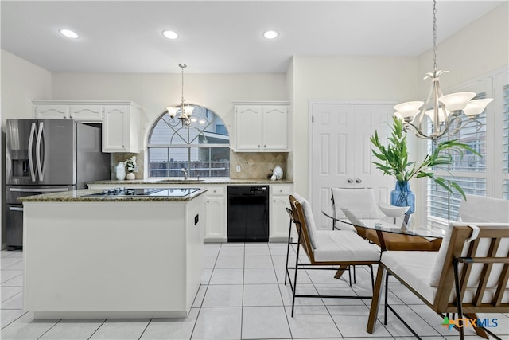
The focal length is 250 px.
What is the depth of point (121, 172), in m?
4.23
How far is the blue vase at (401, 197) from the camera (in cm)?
211.5
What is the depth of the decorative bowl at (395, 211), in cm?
201.4
